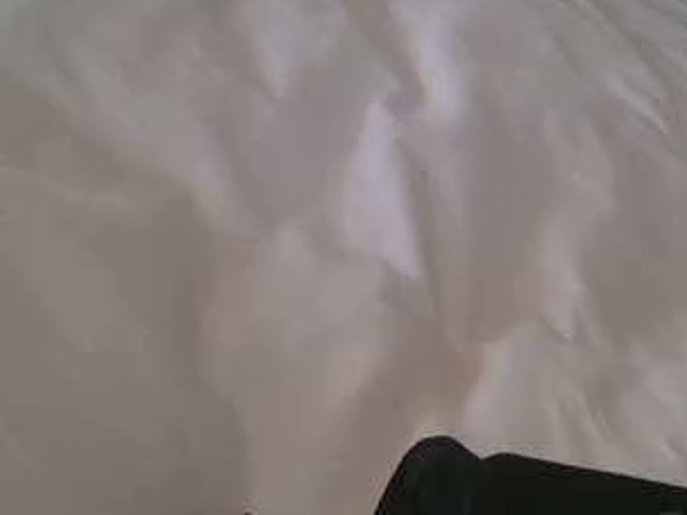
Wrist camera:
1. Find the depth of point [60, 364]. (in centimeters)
20
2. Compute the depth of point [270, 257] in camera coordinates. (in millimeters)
307
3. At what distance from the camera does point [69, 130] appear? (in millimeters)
317
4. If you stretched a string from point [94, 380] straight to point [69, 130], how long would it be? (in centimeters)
14
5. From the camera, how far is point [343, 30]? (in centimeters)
52
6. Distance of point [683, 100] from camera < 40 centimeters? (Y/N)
N.
